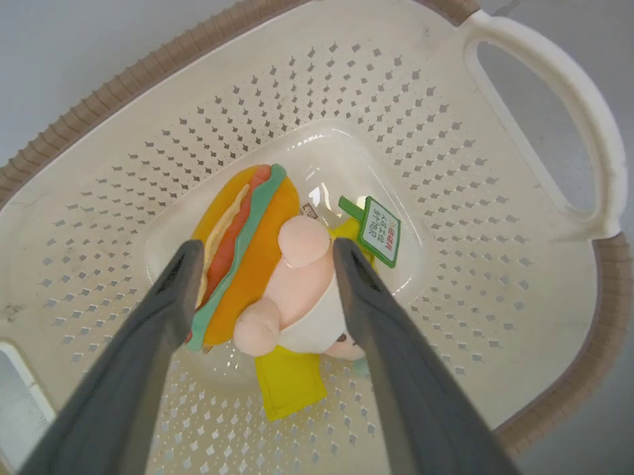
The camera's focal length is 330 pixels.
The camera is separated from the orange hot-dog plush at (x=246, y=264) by twenty-one centimetres.
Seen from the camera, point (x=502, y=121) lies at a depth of eighteen centimetres.
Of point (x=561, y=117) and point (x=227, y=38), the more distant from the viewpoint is point (x=561, y=117).
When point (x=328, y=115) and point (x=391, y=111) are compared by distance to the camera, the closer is point (x=391, y=111).
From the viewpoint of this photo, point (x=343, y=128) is twenty-nine centimetres away.
